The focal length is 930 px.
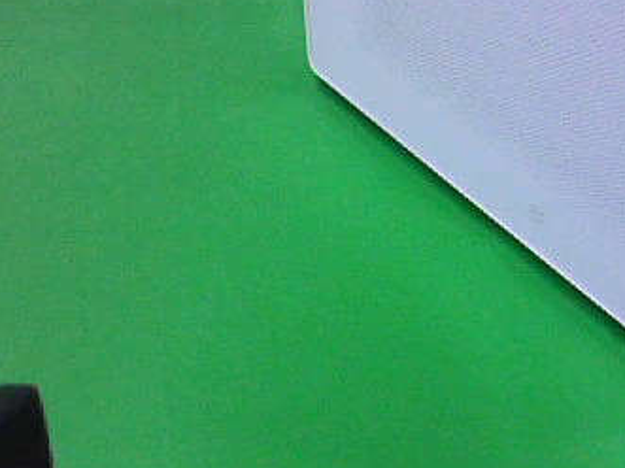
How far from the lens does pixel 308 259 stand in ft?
1.568

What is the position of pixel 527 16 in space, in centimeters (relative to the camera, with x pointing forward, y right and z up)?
(36.0, 8.5, 8.6)

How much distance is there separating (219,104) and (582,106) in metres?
0.254

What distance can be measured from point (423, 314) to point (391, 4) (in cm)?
15.0

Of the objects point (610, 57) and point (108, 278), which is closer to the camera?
point (610, 57)

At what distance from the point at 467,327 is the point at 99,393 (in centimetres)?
17.2

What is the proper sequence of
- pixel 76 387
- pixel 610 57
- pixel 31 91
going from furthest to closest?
pixel 31 91 → pixel 76 387 → pixel 610 57

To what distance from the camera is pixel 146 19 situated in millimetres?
610

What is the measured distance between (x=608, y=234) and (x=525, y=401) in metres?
0.085

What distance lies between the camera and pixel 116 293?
472 millimetres

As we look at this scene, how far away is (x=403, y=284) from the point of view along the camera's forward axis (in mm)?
464

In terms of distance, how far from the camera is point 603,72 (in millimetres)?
342

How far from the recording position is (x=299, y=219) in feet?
1.623

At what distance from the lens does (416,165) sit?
51.6 centimetres

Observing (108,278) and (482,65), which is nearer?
(482,65)

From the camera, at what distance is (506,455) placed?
402 millimetres

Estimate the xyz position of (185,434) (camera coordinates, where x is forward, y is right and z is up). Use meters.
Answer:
(0.419, -0.055, -0.088)

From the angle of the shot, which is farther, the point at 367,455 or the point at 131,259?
the point at 131,259

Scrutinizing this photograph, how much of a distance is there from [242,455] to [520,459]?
0.120 m

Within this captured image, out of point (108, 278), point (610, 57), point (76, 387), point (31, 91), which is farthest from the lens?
point (31, 91)

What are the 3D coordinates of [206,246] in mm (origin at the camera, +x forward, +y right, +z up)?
(487, -54, -6)

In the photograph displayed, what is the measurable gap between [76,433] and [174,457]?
0.150 feet

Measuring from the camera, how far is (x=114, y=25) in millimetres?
607
